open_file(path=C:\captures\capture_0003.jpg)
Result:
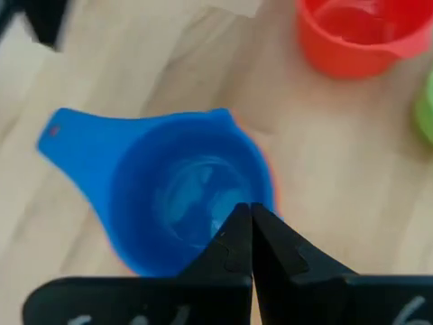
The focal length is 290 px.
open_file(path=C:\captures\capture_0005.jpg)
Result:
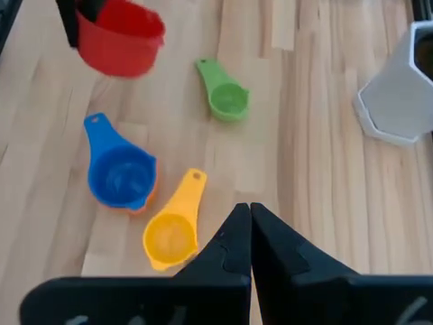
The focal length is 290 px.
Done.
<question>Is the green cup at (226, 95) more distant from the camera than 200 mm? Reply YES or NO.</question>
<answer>YES.</answer>
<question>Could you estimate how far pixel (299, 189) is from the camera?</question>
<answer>Measured from the camera, pixel (299, 189) is 443 mm away.</answer>
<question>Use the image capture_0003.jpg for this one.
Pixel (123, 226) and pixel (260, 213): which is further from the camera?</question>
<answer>Between pixel (260, 213) and pixel (123, 226), the one that lies farther from the camera is pixel (123, 226).</answer>
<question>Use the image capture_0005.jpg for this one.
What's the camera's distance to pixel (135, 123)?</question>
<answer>Pixel (135, 123) appears at a camera distance of 447 mm.</answer>
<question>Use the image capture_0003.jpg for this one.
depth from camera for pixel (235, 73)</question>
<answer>The depth of pixel (235, 73) is 206 mm.</answer>
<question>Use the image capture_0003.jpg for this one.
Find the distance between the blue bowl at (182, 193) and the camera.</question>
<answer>The blue bowl at (182, 193) sits 168 mm from the camera.</answer>
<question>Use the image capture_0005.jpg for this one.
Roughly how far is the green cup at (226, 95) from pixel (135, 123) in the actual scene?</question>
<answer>The 3D distance between the green cup at (226, 95) and pixel (135, 123) comes to 148 mm.</answer>
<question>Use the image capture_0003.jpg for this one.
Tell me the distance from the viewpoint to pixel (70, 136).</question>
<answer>Pixel (70, 136) has a depth from the camera of 155 mm.</answer>
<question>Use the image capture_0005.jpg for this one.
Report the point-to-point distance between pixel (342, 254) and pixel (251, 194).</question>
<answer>The vector from pixel (342, 254) to pixel (251, 194) has a length of 159 mm.</answer>
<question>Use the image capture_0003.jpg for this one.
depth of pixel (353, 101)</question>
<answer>Pixel (353, 101) lies at roughly 187 mm from the camera.</answer>
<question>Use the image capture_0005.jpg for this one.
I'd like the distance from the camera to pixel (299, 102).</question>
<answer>Pixel (299, 102) sits 491 mm from the camera.</answer>
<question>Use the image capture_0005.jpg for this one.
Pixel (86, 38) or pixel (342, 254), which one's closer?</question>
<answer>Between pixel (342, 254) and pixel (86, 38), the one closer to the camera is pixel (86, 38).</answer>
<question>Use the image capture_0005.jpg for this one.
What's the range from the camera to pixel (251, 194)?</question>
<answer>The distance between the lens and pixel (251, 194) is 431 mm.</answer>
